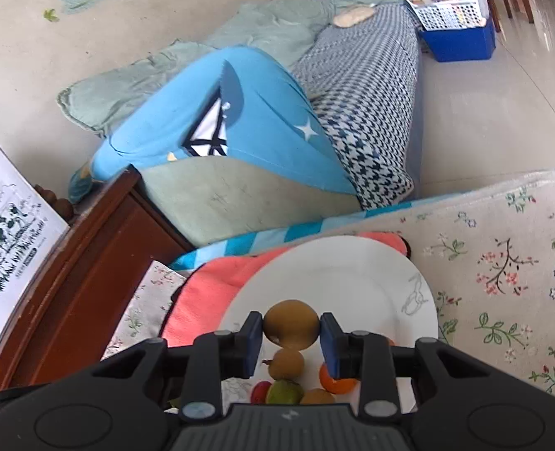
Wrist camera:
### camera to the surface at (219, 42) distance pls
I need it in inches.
~38.6 in

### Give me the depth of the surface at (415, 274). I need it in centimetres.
~22.1 cm

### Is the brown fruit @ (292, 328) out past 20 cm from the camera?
No

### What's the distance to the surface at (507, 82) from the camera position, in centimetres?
~90.3 cm

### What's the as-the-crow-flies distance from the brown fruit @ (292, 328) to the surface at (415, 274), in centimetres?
~13.8 cm

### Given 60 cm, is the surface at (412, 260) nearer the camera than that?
Yes

